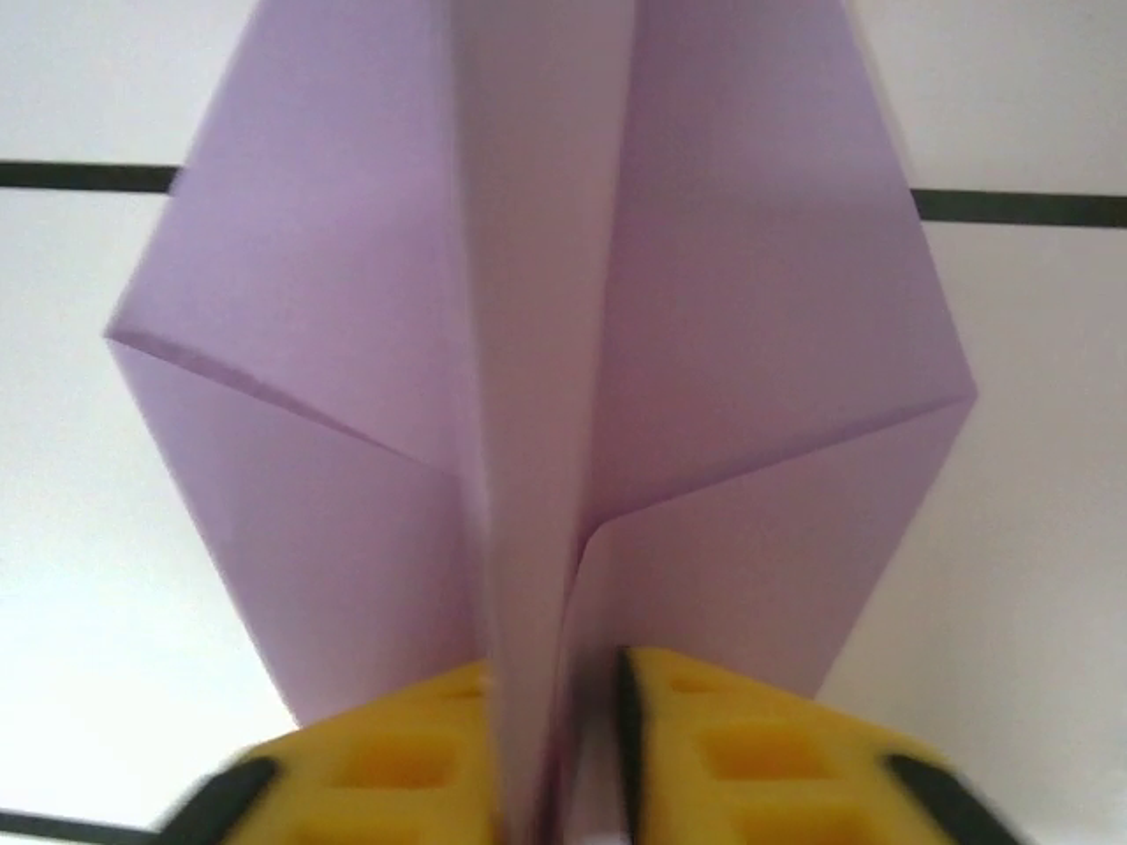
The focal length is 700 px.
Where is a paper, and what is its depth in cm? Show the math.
Pixel: (534, 338)
Endpoints: (195, 517), (900, 175)
Size in the image = sqrt((900 - 195)**2 + (517 - 175)**2) = 784 px
Real size ~ 10.6 cm
Distance = focal length * real size / size in the image = 700 * 10.6 / 784 = 9.5 cm
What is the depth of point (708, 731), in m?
0.070
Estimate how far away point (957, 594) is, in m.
0.091
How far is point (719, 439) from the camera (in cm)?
9.0
